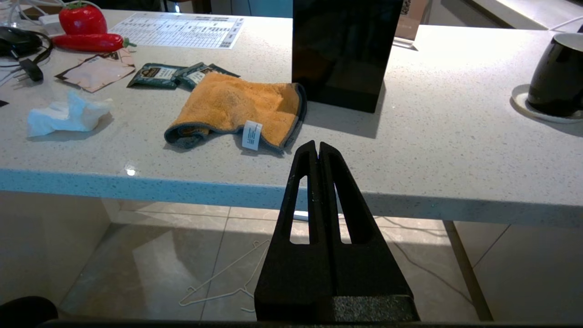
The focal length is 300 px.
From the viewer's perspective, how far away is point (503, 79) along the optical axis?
0.55m

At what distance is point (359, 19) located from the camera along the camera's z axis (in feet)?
1.22

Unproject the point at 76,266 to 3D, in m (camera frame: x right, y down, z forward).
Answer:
(-0.872, 0.397, 1.178)

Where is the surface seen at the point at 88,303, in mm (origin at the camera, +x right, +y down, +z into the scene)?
(-786, 521, 1126)

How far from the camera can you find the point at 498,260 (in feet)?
3.32

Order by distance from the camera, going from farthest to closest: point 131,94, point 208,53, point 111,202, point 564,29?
point 111,202, point 564,29, point 208,53, point 131,94

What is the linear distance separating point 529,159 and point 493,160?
0.05m

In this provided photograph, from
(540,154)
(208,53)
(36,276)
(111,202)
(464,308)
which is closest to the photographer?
(540,154)

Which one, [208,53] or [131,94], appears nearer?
[131,94]

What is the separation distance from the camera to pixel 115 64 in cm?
53.0

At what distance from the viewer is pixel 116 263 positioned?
123.6 cm

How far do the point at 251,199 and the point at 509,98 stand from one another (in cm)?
47.1

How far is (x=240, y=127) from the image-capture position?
38.8 centimetres

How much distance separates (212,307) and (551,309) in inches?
42.00

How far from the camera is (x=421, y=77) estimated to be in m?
0.55

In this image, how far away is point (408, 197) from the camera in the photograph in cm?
33.4

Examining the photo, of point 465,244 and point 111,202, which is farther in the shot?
point 111,202

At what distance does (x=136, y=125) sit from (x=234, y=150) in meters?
0.15

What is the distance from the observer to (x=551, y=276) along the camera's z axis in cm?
79.0

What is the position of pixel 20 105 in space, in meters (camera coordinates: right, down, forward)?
(-0.411, -0.095, 0.441)

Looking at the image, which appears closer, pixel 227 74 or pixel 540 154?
pixel 540 154

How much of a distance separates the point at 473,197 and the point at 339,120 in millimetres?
201

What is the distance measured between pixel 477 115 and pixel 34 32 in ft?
2.84
